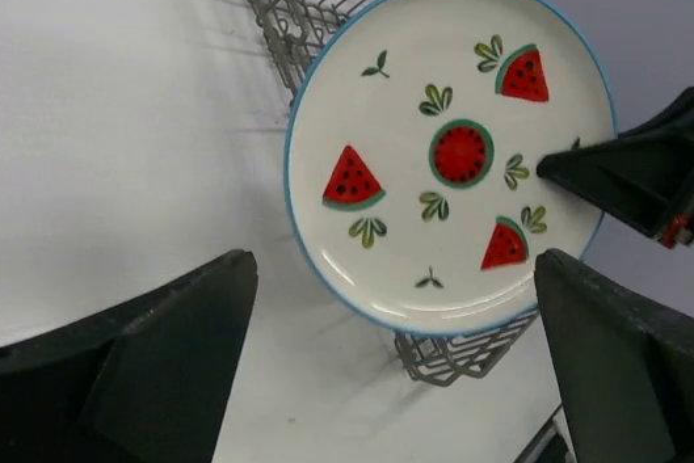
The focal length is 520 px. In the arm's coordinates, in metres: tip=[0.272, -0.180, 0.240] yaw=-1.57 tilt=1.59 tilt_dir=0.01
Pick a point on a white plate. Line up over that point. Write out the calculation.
White plate: at (432, 106)
Going straight down, the gripper lands at: (75, 420)
Error right in the image ≈ 0.069 m
Error up in the image ≈ 0.159 m
Image right, in the arm's axes = (cos(yaw), sin(yaw)) = (cos(-1.57), sin(-1.57)) = (0.001, -1.000)
Image up, in the arm's axes = (-sin(yaw), cos(yaw)) = (1.000, 0.001)
Move = error right × image right + error up × image up = 0.069 × (0.001, -1.000) + 0.159 × (1.000, 0.001) = (0.159, -0.069) m
New position = tip + move = (0.272, -0.180) + (0.159, -0.069) = (0.431, -0.249) m
Distance to move = √(0.159² + (-0.069)²) = 0.173 m
Already lined up (within 0.02 m)? 0.173 ≥ 0.02, so no
